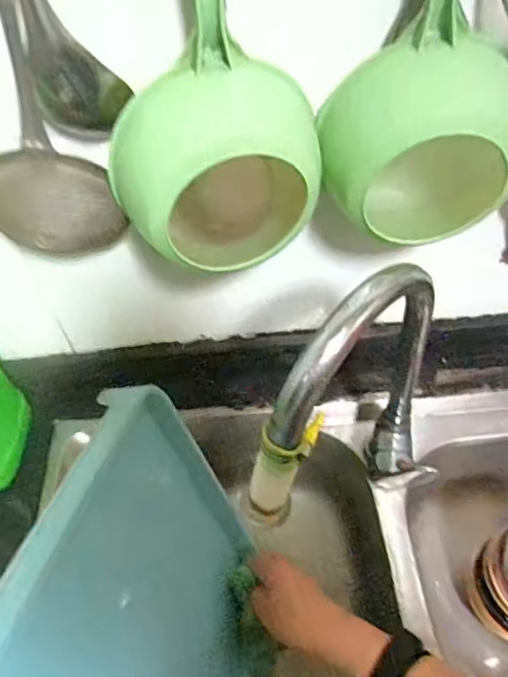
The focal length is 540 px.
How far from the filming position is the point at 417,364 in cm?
50.9

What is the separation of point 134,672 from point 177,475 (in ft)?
0.559

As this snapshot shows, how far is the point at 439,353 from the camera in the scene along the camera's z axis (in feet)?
2.289

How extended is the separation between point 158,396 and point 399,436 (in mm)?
266

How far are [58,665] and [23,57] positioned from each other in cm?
40.3

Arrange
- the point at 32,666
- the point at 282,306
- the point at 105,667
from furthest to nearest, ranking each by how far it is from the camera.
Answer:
the point at 282,306 → the point at 105,667 → the point at 32,666

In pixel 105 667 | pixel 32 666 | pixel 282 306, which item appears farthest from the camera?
pixel 282 306

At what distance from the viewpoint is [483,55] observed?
38.9 cm

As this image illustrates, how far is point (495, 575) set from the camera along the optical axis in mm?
608

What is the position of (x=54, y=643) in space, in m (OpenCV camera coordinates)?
(-0.124, 0.189, 0.336)

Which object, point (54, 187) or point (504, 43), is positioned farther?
point (54, 187)

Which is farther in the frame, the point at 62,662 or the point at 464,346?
the point at 464,346

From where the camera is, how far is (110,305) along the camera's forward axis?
637 millimetres

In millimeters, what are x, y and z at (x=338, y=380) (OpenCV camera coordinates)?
(107, 53, 682)

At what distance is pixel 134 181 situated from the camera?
410 mm

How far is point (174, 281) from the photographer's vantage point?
619 millimetres

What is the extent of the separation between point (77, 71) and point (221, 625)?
49.1cm

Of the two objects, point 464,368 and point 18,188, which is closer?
point 18,188

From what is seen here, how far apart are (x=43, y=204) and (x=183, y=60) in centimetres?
16.8

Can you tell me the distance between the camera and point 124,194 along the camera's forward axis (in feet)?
1.405

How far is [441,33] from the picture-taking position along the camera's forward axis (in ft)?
1.248

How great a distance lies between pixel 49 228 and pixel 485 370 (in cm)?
54.2

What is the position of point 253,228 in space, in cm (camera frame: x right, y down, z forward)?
(0.0, -9.7, 47.5)
